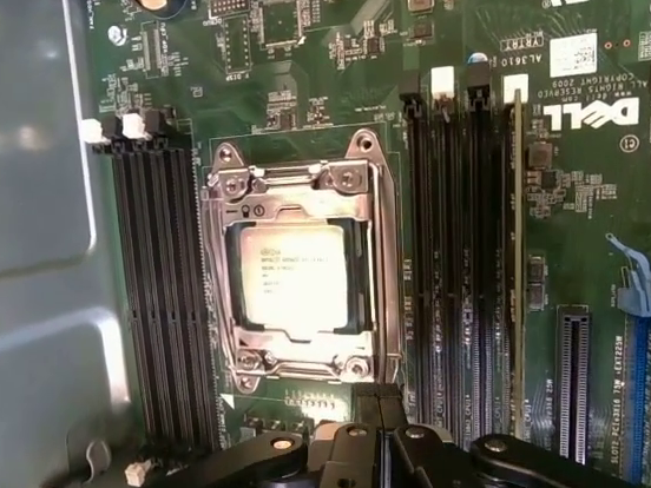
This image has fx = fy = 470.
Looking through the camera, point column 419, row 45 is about 155 millimeters away.
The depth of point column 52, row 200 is 186 millimeters.
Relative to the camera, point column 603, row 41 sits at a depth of 137 millimeters.
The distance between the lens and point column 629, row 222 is 141 millimeters.
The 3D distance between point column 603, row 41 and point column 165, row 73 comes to 156 millimeters.
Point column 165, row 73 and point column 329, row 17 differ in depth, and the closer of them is point column 329, row 17.
